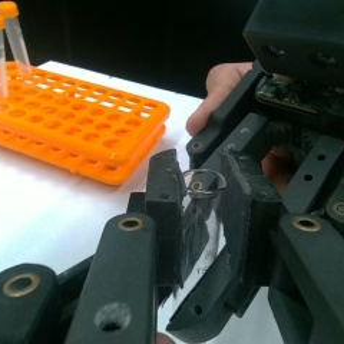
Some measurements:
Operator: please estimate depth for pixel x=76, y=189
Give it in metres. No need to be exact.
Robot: 0.31 metres
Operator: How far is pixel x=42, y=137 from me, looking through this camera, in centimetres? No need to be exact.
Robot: 30 centimetres
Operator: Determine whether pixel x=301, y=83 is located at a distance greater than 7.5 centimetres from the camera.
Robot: yes
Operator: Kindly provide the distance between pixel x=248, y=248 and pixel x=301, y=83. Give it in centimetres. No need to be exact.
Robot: 8 centimetres
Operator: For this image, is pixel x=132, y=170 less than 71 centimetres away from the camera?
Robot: yes
